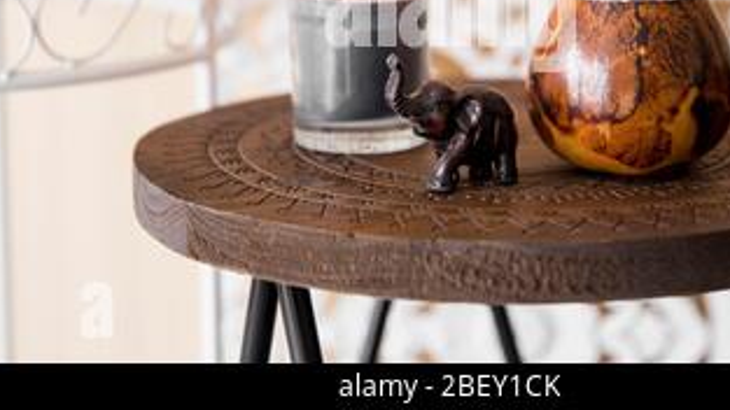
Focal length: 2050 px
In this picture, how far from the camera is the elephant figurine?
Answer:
The elephant figurine sits about 912 mm away.
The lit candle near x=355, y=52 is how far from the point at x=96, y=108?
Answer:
~590 mm
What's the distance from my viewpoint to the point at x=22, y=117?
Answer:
Somewhere near 1519 mm.
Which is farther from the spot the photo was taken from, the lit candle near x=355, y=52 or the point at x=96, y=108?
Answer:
The point at x=96, y=108 is farther.
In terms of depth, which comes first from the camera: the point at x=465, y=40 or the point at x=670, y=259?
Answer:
The point at x=670, y=259 is closest.
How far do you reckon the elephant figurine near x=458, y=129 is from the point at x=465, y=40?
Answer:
528 mm or so.
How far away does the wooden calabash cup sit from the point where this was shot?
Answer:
Depth: 903 mm.
